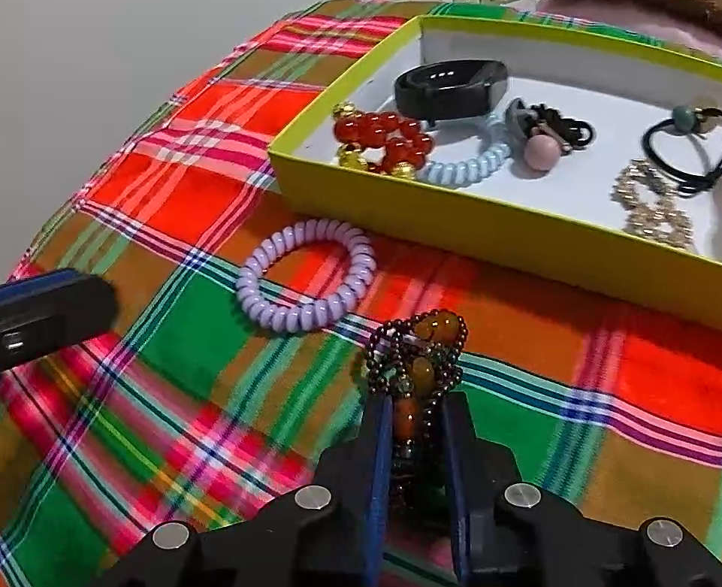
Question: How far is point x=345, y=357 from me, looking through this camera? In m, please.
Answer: 0.152

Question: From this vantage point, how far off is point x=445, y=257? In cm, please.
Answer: 16.6

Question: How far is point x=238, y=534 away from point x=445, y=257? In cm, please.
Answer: 12.1

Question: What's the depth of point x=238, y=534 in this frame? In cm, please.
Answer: 7.4

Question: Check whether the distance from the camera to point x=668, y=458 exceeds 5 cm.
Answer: Yes.

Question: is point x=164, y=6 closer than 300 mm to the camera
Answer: No.

